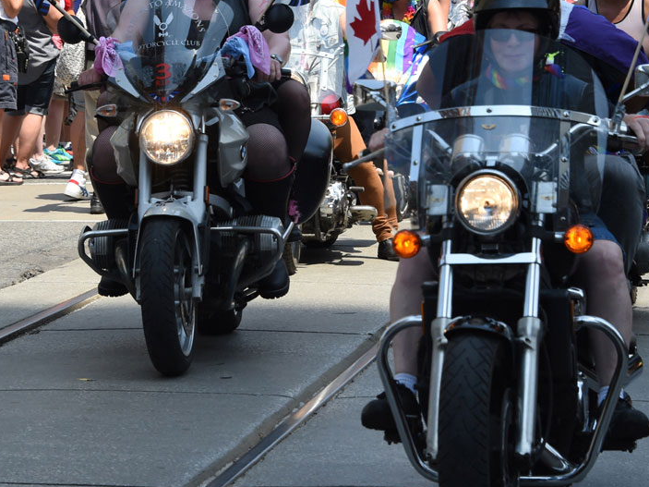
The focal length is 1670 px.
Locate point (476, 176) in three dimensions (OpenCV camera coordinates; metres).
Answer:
(0.37, -0.16, 4.12)

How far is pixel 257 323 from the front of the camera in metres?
7.53

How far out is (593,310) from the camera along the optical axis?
179 inches

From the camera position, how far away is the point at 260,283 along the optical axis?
23.1 ft

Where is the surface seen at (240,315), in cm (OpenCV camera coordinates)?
(-37, 32, 736)

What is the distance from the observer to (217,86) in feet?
21.4

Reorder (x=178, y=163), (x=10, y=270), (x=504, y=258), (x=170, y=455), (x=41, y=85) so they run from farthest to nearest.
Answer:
(x=41, y=85) → (x=10, y=270) → (x=178, y=163) → (x=170, y=455) → (x=504, y=258)

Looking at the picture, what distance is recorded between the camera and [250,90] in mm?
6760

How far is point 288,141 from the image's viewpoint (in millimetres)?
7139

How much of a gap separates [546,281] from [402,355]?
463mm

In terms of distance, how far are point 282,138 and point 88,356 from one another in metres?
1.20

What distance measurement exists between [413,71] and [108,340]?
2.52 m

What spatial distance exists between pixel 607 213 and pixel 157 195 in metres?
2.02

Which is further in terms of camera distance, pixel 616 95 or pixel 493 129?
pixel 616 95

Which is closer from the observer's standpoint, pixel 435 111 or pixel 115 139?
pixel 435 111

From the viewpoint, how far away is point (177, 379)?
6.40m

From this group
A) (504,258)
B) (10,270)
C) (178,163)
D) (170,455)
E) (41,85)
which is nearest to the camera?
(504,258)

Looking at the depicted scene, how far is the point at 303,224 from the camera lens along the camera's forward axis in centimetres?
837

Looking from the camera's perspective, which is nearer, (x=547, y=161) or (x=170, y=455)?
(x=547, y=161)

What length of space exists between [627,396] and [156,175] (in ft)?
7.86

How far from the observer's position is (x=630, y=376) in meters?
4.60

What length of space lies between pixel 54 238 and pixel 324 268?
1915 mm

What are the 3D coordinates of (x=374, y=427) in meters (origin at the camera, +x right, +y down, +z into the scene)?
(0.13, 0.49, 4.45)
